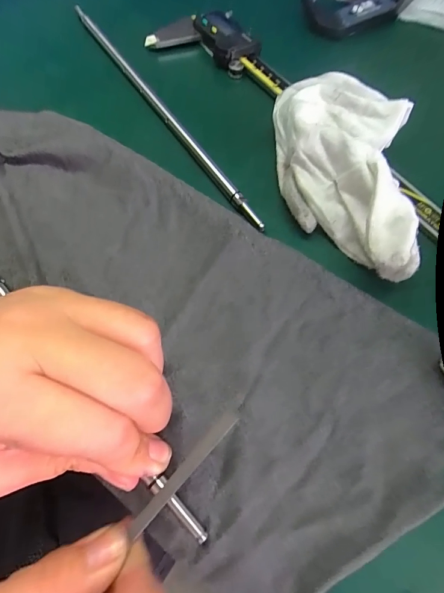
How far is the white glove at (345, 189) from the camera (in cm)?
18.9
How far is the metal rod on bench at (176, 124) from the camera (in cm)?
23.8
